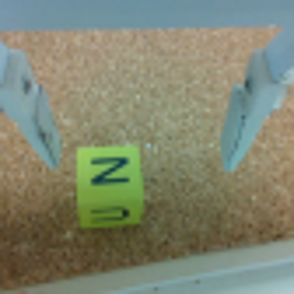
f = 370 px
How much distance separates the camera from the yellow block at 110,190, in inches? Estimated at 7.7 in.
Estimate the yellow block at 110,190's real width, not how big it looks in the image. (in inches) roughly 1.3 in
